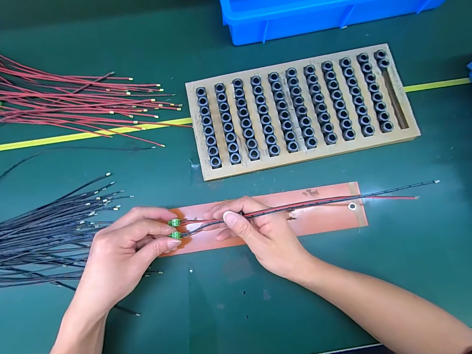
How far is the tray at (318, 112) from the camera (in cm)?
39.0
